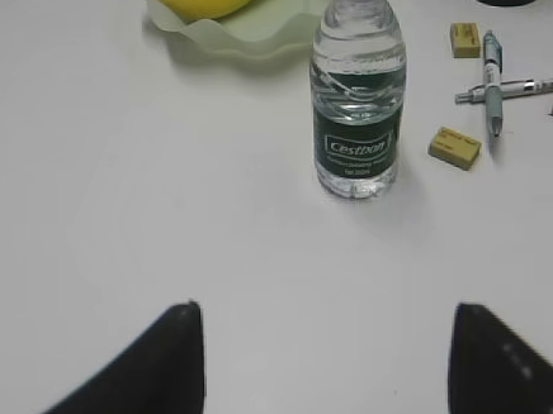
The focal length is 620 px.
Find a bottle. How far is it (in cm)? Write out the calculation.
Position in the image: (359, 52)
Edges: (310, 70), (405, 70)
Size in the image = 405 - 310 = 95 px
Actual size ≈ 5.5 cm
Depth = focal length × actual size / size in the image = 620 × 5.5 / 95 = 35.9 cm
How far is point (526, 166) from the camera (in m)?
0.448
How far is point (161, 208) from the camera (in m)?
0.439
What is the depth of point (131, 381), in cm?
8.8
